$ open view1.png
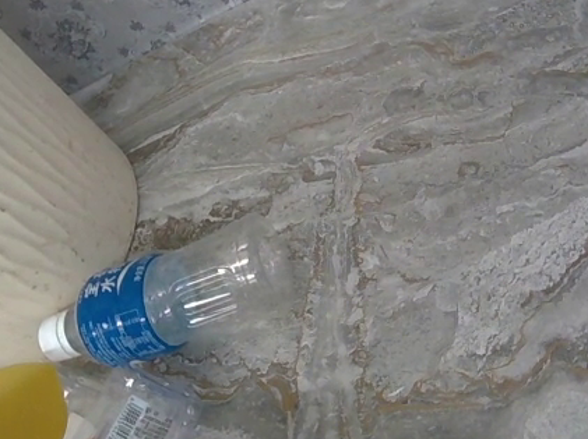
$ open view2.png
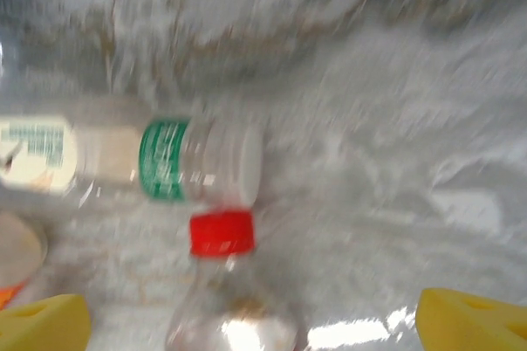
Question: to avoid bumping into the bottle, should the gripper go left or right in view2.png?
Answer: right

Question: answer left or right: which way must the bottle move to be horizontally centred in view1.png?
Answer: right

